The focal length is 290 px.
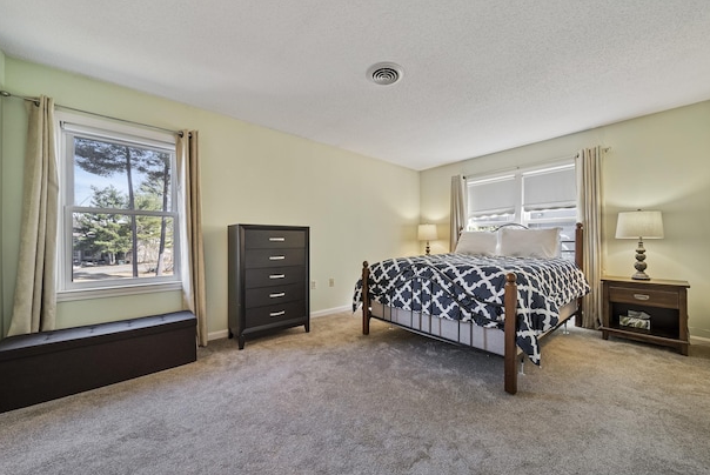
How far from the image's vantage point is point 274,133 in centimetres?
367

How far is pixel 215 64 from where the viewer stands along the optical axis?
2339mm

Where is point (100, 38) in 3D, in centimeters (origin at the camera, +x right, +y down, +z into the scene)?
(-173, -135, 206)

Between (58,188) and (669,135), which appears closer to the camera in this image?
(58,188)

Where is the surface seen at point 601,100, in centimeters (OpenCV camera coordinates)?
(240, -133, 280)

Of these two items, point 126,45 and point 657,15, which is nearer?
point 657,15

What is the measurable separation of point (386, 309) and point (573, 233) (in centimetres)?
268

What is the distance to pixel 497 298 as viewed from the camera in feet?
7.04

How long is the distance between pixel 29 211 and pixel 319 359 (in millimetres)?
2477

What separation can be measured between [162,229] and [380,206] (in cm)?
302

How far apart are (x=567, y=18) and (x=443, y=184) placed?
343 centimetres

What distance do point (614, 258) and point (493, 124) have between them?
82.8 inches

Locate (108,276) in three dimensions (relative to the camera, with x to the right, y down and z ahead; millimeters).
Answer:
(-2198, 355, 2695)

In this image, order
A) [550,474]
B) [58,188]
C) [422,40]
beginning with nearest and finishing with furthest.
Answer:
[550,474], [422,40], [58,188]

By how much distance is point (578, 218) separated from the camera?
354cm

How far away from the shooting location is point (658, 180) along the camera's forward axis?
306 cm

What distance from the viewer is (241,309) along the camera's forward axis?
9.53ft

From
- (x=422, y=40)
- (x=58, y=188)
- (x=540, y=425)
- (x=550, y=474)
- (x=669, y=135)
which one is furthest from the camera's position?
(x=669, y=135)

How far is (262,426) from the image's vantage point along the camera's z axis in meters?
1.68

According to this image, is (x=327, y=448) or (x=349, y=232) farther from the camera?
(x=349, y=232)

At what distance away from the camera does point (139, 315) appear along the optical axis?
9.07 feet

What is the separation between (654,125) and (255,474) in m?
4.67

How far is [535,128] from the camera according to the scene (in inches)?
138
